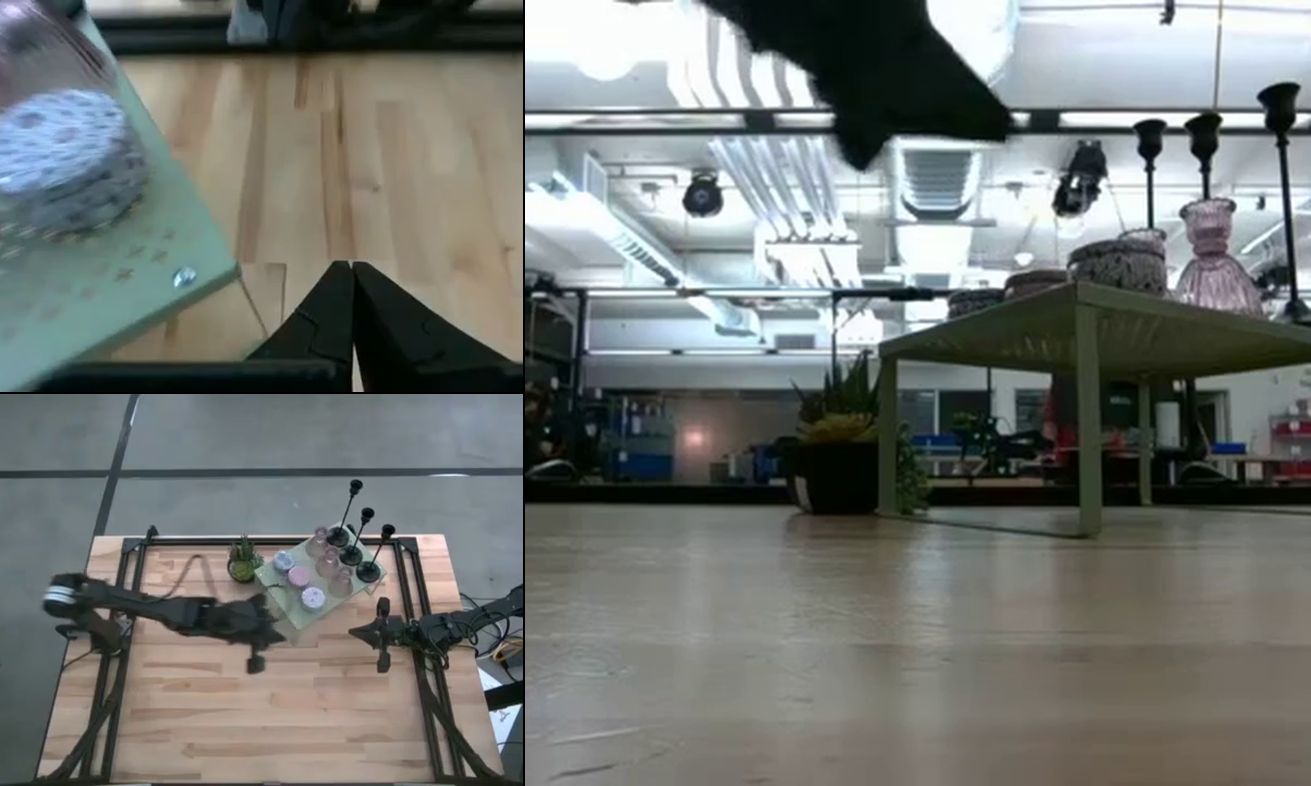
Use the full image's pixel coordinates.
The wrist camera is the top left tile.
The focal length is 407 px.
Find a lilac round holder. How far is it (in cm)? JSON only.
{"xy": [63, 160], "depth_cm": 15.9}
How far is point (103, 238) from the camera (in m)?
0.179
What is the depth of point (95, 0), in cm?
56.1
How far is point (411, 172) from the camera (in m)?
0.384
